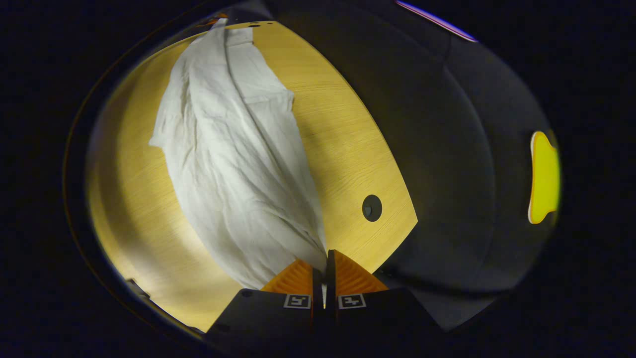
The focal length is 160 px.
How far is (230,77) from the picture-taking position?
0.18 metres

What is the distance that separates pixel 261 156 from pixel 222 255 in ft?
0.49

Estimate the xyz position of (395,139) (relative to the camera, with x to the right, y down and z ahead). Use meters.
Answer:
(0.164, -0.105, 0.304)

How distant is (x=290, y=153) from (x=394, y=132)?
0.23 m

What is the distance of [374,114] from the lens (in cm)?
31.4

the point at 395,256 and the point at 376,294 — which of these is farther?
the point at 395,256

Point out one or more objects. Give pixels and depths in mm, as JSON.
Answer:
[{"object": "table", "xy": [338, 139], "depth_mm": 278}]

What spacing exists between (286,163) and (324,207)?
94mm

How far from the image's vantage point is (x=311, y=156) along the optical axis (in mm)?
249

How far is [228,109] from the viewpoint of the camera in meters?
0.17

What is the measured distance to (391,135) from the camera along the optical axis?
12.11 inches

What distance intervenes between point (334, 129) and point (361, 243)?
0.789ft

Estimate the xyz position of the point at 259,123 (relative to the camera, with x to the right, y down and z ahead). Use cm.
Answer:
(-8.4, -9.4, 19.7)

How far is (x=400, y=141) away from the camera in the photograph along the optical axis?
295 mm

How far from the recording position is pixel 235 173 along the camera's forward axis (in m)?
0.17

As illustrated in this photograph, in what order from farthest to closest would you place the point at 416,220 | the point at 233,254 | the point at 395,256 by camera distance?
the point at 395,256
the point at 416,220
the point at 233,254

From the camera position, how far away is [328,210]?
0.25 metres

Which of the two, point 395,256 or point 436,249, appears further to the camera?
point 395,256
